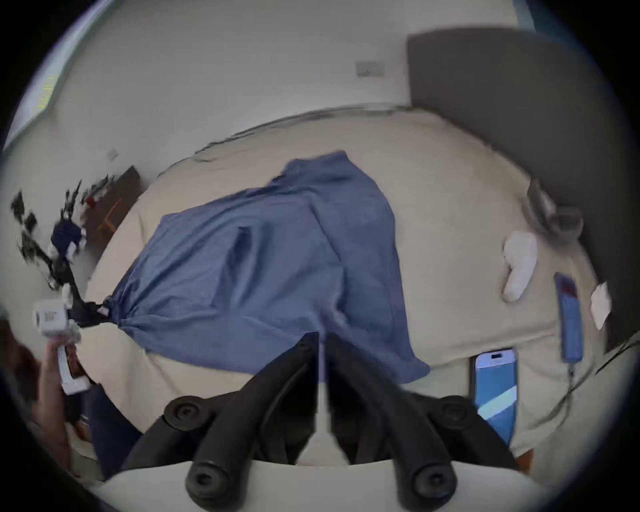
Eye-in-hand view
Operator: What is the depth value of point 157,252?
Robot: 41.2 cm
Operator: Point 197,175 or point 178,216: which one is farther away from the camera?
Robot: Point 197,175
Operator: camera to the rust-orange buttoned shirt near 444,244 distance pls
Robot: Not found
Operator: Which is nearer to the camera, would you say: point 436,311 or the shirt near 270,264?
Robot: Point 436,311
